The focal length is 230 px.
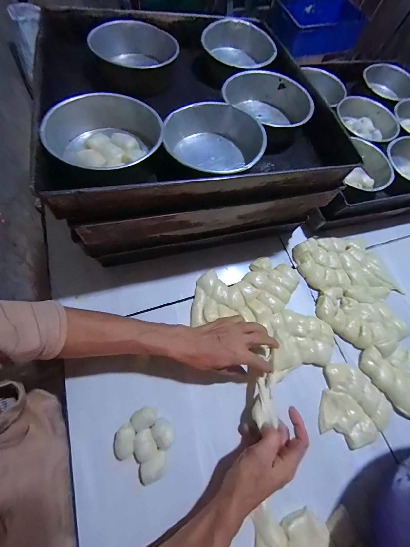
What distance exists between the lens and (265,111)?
0.450 m

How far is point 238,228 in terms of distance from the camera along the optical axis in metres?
0.455

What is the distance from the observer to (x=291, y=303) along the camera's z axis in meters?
0.478

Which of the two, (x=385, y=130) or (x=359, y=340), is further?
(x=385, y=130)

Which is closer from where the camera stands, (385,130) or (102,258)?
(102,258)

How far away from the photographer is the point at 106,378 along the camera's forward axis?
0.415 meters

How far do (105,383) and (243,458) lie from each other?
24.6 cm

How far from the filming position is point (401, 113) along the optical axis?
620 mm

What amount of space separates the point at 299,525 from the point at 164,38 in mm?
891

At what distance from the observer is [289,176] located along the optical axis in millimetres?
333

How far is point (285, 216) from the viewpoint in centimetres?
45.7

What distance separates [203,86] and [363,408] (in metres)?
0.730

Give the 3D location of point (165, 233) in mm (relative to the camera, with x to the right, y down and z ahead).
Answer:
(-68, -71, 396)

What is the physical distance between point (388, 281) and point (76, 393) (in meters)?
0.659

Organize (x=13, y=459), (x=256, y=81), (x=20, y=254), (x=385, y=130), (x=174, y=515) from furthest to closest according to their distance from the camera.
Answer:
1. (x=20, y=254)
2. (x=385, y=130)
3. (x=256, y=81)
4. (x=174, y=515)
5. (x=13, y=459)

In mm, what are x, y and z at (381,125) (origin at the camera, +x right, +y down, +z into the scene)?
(462, -390, 592)

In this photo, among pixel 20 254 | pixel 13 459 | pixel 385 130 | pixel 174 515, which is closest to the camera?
pixel 13 459

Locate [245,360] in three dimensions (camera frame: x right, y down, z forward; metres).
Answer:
(0.060, 0.128, 0.359)

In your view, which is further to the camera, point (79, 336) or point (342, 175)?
point (342, 175)

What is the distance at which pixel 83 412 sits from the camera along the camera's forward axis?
0.396m

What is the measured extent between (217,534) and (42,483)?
0.739 feet

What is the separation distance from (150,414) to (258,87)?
2.039 ft

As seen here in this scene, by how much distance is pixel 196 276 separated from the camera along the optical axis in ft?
1.578
